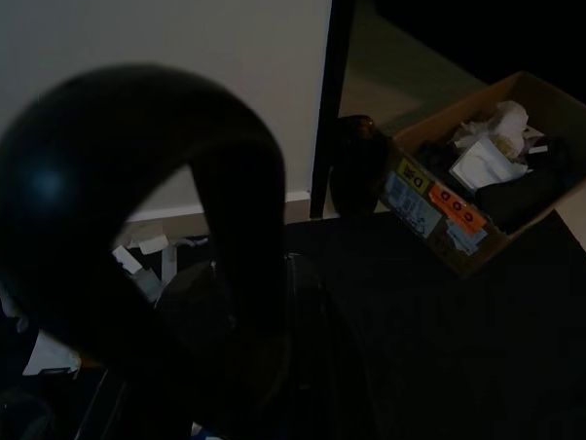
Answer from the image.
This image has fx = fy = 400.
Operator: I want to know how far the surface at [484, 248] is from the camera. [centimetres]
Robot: Roughly 67.2 cm from the viewpoint.
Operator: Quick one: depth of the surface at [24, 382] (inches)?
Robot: Roughly 24.1 in.
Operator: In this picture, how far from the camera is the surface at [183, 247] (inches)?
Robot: Roughly 30.4 in from the viewpoint.
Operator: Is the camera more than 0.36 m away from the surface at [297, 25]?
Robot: yes
